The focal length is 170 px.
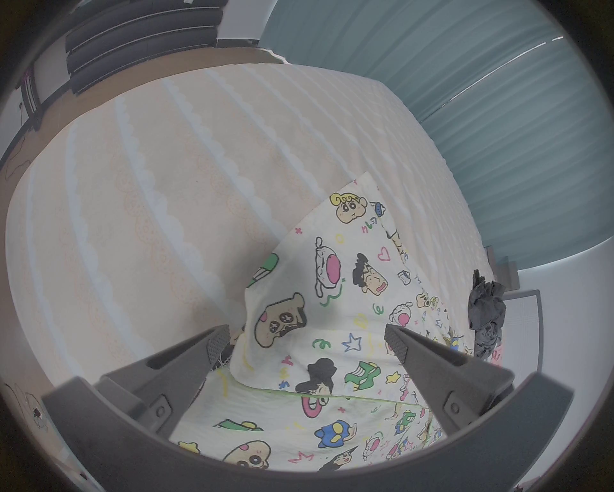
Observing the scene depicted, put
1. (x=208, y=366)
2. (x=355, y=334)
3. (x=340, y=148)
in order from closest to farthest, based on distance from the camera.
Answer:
(x=208, y=366) < (x=355, y=334) < (x=340, y=148)

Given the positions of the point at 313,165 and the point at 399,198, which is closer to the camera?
the point at 313,165

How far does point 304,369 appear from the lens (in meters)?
0.126

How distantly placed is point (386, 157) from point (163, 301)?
1.390 feet

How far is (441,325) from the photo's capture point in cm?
25.5

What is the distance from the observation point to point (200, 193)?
132 mm

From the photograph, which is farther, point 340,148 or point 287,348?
point 340,148

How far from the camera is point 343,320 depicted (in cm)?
15.8

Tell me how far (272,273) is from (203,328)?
0.071 metres

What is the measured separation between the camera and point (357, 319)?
167 millimetres

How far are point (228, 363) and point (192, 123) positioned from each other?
247 mm

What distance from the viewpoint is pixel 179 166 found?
126 mm

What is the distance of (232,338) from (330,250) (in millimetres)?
122

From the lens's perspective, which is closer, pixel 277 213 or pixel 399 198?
pixel 277 213

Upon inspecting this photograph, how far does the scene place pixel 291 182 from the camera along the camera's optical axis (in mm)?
181

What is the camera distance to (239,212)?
14.5 cm

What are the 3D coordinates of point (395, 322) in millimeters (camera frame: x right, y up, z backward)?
(116, -99, -191)

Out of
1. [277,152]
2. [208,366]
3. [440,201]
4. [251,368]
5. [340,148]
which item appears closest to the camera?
[208,366]

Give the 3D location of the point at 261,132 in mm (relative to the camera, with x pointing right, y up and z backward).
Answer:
(-58, 145, -182)

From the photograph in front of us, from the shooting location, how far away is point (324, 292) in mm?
155

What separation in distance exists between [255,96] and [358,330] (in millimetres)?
352

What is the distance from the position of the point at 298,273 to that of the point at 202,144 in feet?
0.552

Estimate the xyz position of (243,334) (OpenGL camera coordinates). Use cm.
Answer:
(-4.7, -6.6, -11.2)
